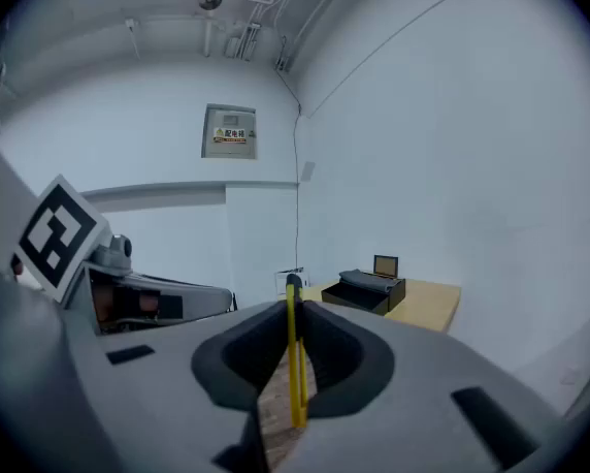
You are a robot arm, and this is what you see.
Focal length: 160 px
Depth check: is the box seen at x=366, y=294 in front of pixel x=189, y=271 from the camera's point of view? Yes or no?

Yes.

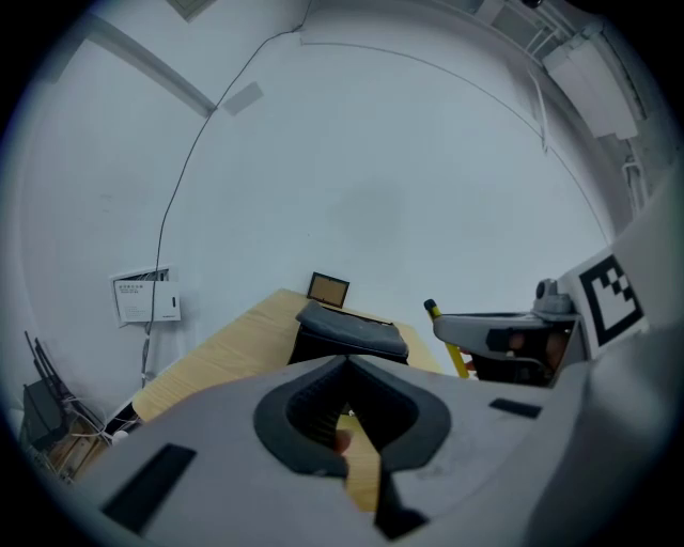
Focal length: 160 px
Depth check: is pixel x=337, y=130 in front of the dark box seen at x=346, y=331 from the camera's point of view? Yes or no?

No.

